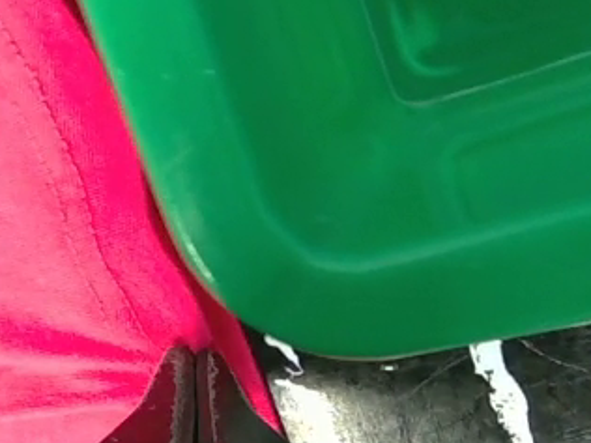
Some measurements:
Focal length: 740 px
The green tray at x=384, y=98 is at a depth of 0.122 m.
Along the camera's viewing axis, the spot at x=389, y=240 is 0.075 m out.
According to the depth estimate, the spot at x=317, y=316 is 0.075 m from the camera.
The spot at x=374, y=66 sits 0.122 m from the camera.
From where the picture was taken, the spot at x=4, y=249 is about 0.148 m away.
